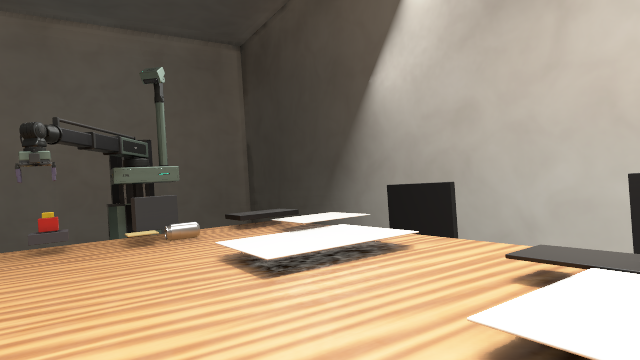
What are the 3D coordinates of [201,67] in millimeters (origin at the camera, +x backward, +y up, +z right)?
(-5423, 1617, -1704)

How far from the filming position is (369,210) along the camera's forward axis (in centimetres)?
340.0

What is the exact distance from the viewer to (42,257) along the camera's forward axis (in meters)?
1.310

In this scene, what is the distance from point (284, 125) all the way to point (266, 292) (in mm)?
4099

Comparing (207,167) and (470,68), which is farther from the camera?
(207,167)

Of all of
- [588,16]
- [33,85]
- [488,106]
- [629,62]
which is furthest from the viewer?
[33,85]

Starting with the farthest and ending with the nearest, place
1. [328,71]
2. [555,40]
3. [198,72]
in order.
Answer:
1. [198,72]
2. [328,71]
3. [555,40]

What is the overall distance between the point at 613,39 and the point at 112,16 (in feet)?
16.191

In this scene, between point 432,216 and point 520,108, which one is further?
point 520,108

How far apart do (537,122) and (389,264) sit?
1749mm

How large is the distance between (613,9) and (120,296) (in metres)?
2.341

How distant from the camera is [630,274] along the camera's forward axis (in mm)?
506

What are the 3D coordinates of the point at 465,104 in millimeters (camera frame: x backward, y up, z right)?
(-2517, 504, 971)

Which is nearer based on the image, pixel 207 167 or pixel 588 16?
pixel 588 16

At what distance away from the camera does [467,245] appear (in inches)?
40.01

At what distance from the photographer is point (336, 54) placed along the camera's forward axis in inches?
145.61

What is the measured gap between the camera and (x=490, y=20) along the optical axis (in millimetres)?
2338

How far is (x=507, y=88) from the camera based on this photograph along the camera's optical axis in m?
2.270

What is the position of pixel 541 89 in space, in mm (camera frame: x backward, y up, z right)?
(-2106, 505, 1237)

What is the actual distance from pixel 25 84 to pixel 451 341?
5.399 metres

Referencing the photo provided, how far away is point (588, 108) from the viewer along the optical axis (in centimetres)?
191.9

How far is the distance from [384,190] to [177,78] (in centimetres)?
356.3

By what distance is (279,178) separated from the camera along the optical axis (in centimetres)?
487.0
